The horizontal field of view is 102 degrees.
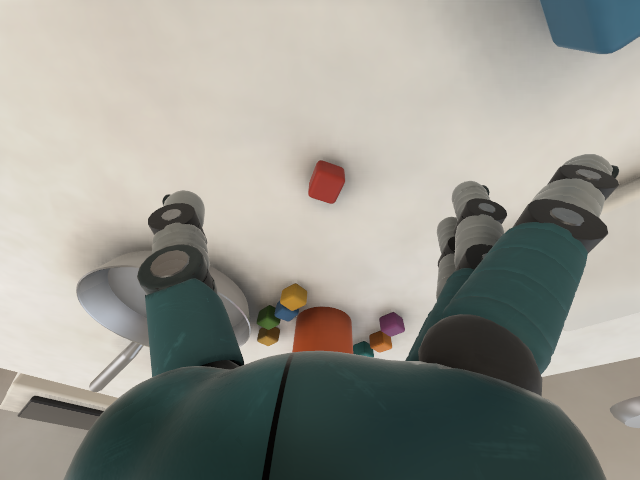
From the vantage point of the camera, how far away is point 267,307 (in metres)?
0.344

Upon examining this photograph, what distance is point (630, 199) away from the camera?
200mm

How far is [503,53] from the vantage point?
0.156 m

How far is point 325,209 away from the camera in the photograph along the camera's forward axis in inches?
9.43

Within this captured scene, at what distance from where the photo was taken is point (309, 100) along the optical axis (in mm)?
178

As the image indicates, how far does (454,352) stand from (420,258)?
24.9 centimetres

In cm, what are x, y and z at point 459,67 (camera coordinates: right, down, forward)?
(8.8, -10.8, 16.2)

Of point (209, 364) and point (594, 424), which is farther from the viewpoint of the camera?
point (594, 424)

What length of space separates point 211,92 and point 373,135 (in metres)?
0.118

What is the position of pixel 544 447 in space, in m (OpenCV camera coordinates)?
(0.026, 0.024, 0.030)

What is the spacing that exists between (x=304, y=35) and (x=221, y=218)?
166 millimetres

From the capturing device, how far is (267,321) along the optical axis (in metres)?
0.336

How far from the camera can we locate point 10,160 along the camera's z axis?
22.0cm

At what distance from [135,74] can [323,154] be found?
0.137 m

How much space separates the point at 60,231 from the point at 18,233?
0.051 metres

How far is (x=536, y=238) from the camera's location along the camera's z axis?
6.1 cm

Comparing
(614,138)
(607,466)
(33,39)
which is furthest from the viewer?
(607,466)

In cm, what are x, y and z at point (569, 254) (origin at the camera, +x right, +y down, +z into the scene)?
(5.6, 0.3, 5.8)

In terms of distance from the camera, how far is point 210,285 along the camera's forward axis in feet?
0.348

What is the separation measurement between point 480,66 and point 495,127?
0.044m

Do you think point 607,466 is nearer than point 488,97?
No

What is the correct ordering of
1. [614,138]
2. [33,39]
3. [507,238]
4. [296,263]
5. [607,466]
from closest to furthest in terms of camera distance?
[507,238] < [33,39] < [614,138] < [296,263] < [607,466]
